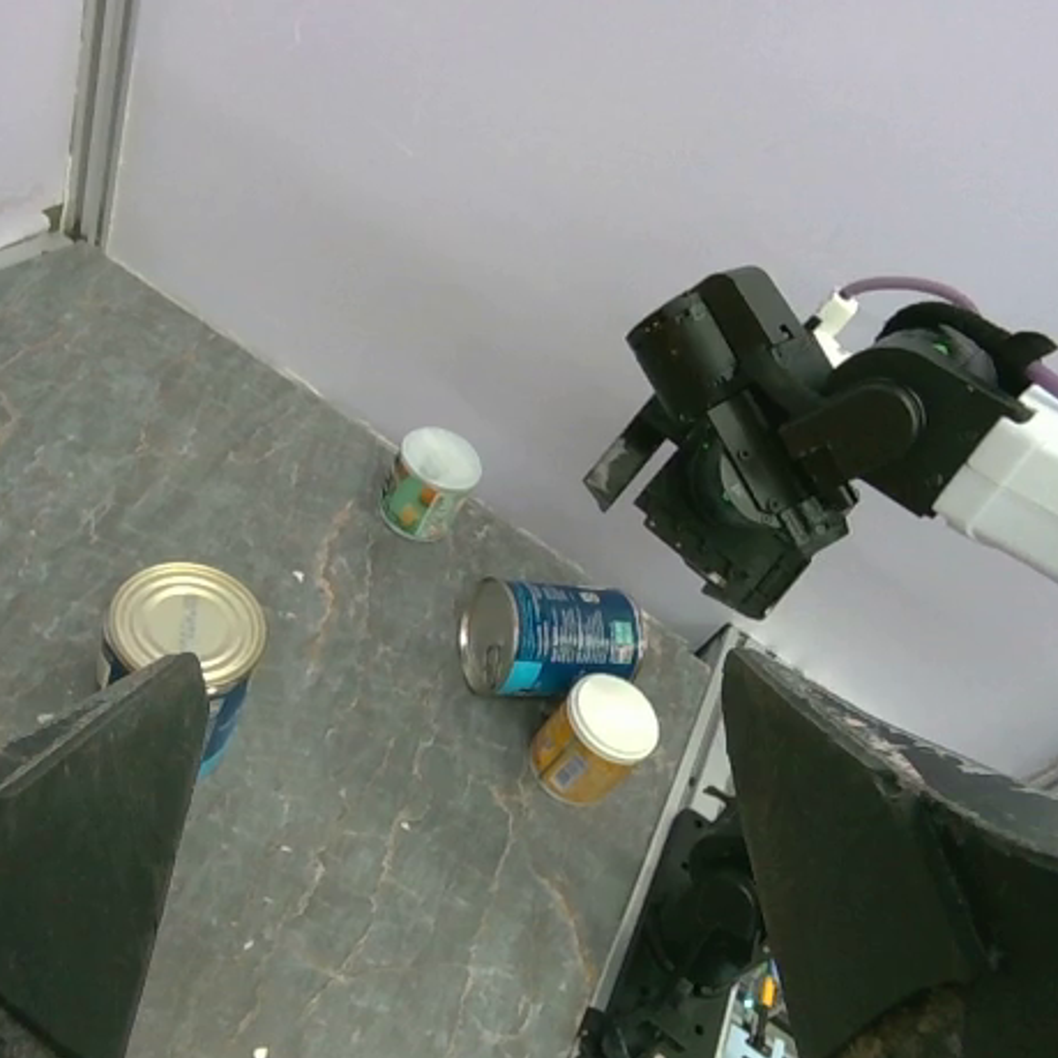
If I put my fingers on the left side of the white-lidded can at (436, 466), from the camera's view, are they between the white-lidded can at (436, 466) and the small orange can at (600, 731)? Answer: no
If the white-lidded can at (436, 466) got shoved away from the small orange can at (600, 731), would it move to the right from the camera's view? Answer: no
